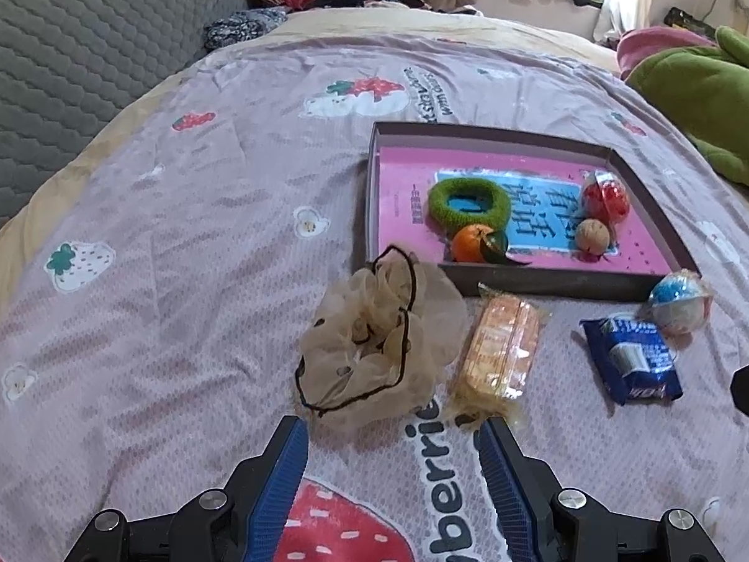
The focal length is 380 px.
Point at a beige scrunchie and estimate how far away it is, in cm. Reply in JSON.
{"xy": [381, 344], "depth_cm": 21.8}
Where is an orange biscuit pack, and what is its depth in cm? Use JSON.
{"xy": [499, 353], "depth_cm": 21.5}
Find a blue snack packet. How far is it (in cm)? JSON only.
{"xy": [633, 359], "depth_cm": 20.9}
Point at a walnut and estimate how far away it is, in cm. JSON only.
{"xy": [592, 236], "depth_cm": 29.2}
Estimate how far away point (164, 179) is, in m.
0.349
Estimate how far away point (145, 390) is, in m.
0.208
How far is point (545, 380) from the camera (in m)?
0.229
